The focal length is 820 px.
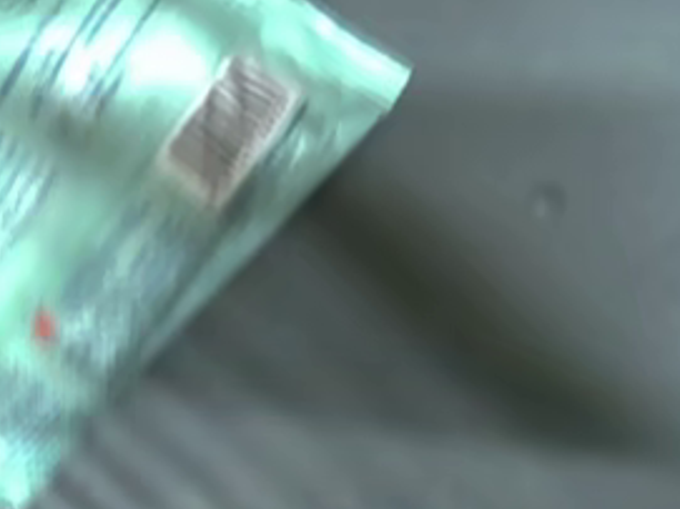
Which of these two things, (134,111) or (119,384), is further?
(119,384)

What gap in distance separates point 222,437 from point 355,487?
0.109 ft

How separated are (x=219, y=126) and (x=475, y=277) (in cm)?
6.1

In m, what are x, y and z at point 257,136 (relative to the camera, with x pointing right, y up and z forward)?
(-0.016, 0.022, 0.155)

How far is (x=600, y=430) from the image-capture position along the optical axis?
172mm

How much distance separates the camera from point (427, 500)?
7.16 inches

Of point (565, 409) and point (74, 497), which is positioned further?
point (74, 497)

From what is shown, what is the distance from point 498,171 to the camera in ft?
0.549

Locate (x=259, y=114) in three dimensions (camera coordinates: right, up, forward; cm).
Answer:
(-1.5, 2.6, 15.5)

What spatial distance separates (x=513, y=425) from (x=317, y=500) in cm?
4.9

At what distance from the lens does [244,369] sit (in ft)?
0.605

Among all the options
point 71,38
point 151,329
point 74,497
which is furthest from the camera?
point 74,497

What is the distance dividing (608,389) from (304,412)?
6.6 cm

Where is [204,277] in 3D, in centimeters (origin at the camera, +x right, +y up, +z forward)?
(-2.9, -0.5, 17.1)

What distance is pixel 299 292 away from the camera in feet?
0.587

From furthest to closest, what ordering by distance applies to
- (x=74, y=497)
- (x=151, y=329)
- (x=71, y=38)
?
(x=74, y=497)
(x=151, y=329)
(x=71, y=38)

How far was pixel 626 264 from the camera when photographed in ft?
0.544

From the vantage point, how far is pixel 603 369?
17.0cm

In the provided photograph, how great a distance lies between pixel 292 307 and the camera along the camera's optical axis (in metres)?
0.180

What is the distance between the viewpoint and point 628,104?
16.1 cm

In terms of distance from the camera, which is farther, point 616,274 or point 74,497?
point 74,497

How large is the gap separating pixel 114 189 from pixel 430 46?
68 mm

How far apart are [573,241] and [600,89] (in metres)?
0.030
